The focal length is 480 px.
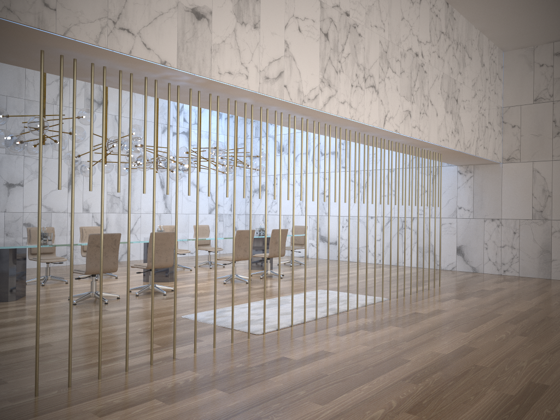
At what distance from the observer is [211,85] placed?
178 inches

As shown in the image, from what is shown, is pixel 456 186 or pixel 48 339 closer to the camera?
pixel 48 339

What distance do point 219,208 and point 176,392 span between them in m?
11.7

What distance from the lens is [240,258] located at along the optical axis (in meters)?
9.03

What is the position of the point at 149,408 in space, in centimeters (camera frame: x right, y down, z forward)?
(-88, 133, 325)

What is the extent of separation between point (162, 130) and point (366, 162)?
5.68 m

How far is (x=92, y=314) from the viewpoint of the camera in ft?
20.1

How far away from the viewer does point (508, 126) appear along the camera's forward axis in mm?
10779

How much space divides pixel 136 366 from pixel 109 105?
9.59 metres

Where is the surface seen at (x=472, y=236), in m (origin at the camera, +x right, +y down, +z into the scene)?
(4.48, 0.62, 11.26)

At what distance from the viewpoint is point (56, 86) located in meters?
11.2

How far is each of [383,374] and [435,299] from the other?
387 cm

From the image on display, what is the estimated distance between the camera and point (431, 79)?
7906 mm

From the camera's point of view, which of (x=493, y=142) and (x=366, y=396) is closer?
(x=366, y=396)

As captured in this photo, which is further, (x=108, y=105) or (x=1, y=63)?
(x=108, y=105)

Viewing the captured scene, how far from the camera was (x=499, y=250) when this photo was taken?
10873 mm

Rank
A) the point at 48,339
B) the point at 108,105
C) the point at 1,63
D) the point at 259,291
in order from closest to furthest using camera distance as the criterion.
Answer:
the point at 48,339 < the point at 259,291 < the point at 1,63 < the point at 108,105

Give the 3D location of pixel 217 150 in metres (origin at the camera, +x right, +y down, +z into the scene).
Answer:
(-0.60, -0.58, 4.72)

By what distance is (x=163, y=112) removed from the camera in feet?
44.3

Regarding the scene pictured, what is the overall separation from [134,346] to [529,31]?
31.0 ft

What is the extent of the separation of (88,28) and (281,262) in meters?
9.33

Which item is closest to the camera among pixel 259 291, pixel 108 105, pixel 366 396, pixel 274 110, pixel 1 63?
pixel 366 396

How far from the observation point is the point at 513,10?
28.5 feet
